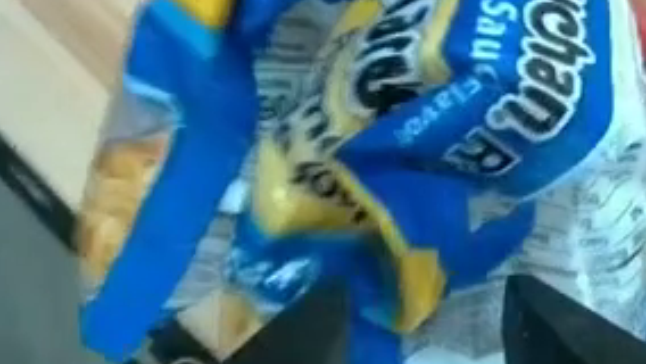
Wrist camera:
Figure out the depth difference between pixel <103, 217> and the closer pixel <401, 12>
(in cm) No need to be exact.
4 centimetres

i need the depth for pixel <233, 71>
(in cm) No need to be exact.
14 centimetres

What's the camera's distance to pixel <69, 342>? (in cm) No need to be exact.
179 centimetres

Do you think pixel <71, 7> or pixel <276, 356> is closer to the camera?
pixel <276, 356>

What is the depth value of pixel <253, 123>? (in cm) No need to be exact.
15 centimetres

